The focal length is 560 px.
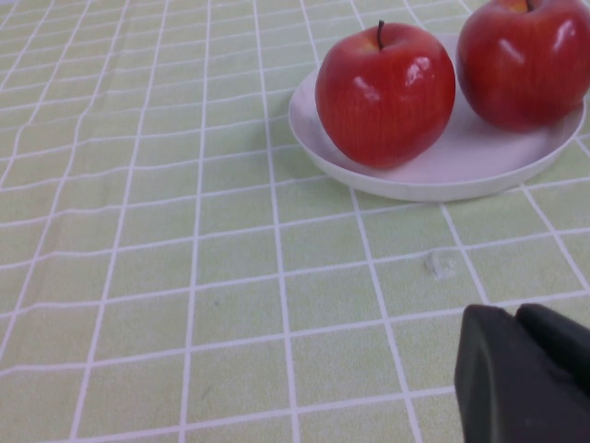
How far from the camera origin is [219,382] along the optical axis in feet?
0.842

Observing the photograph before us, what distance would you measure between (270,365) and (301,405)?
0.026m

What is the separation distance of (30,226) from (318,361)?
0.213m

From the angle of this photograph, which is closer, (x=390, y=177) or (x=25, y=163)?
(x=390, y=177)

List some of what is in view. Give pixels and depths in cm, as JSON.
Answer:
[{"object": "white plate", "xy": [442, 176], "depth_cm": 33.9}]

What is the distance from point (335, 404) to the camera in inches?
9.51

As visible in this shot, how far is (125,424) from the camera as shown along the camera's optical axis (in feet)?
0.811

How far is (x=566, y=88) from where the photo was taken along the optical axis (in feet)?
1.049

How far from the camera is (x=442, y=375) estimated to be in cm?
24.6

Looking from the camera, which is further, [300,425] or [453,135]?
[453,135]

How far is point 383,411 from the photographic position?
237 millimetres

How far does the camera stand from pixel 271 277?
300mm

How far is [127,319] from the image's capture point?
0.291 meters

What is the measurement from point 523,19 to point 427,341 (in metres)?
0.189

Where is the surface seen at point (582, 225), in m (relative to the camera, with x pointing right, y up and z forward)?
(0.154, 0.005, 0.299)

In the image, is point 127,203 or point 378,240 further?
point 127,203

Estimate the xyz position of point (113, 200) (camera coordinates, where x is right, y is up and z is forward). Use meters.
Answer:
(-0.116, 0.022, 0.366)

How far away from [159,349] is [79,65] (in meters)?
0.355
